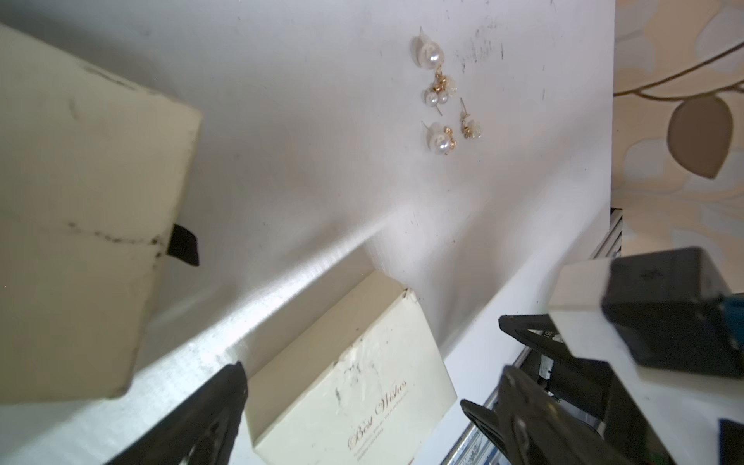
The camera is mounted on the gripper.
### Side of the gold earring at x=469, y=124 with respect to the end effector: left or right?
right

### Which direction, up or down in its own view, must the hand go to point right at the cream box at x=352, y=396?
down

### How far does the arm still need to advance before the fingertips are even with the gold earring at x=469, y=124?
roughly 13.3 cm

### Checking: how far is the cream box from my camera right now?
roughly 12.0 cm

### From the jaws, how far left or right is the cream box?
left: 0.8 cm

